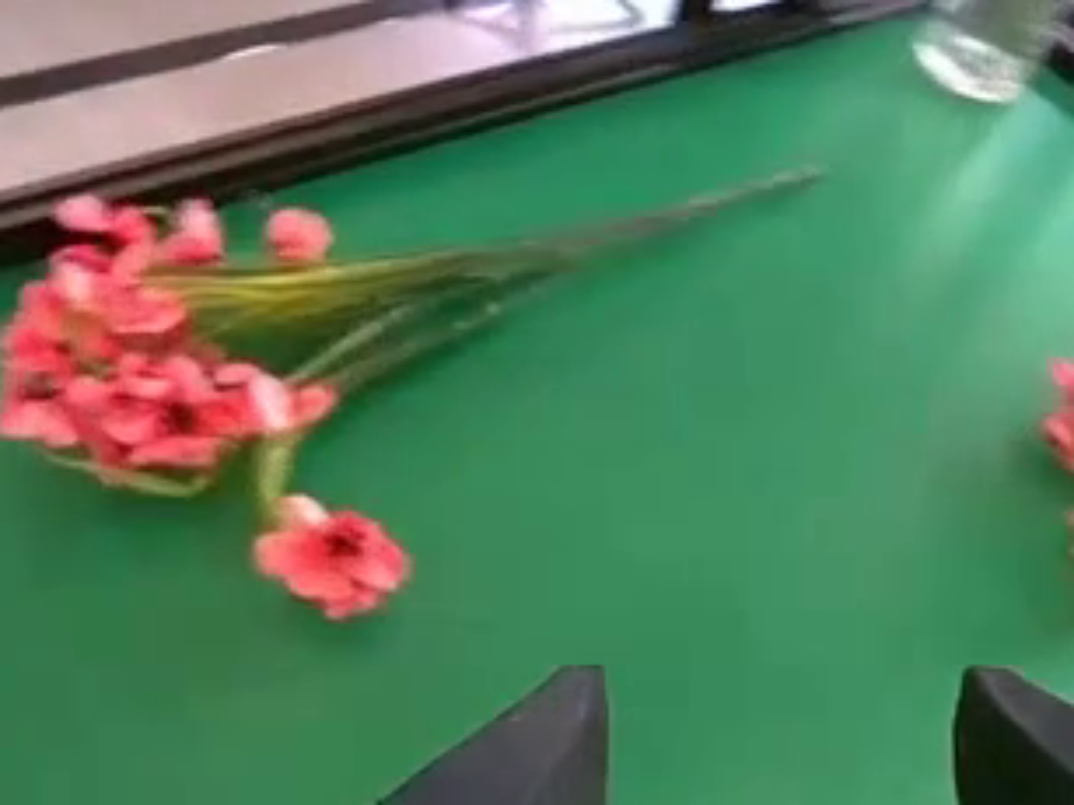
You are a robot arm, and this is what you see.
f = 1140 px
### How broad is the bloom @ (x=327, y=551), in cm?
It's about 3.8 cm across.

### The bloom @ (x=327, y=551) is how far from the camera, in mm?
The bloom @ (x=327, y=551) sits about 330 mm away.

